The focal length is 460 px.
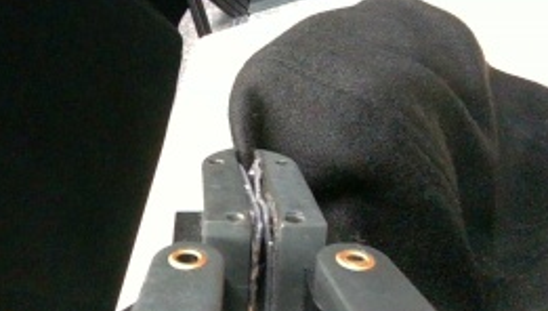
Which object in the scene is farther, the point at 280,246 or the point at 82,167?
the point at 82,167

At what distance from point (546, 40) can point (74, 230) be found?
4.065ft

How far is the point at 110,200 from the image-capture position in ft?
4.571

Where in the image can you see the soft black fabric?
(431,148)

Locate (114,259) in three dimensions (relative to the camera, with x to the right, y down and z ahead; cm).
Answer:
(-51.0, 33.3, 139.8)

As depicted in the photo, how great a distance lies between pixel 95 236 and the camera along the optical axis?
134.4cm

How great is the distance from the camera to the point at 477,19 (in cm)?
45.1

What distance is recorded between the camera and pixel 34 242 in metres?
1.187

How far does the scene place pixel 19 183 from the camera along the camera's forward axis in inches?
45.57

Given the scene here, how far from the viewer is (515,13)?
17.01 inches

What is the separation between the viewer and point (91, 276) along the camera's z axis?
132.5 cm

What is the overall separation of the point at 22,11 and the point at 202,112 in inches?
34.12

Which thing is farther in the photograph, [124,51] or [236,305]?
[124,51]

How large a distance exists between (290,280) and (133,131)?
1.486 metres

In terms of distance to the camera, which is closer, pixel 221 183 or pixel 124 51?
pixel 221 183

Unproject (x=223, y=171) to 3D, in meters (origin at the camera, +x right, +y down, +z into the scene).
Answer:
(-0.013, 0.004, 0.115)

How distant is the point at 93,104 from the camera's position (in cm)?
136.3

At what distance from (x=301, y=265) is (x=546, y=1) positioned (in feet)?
1.407
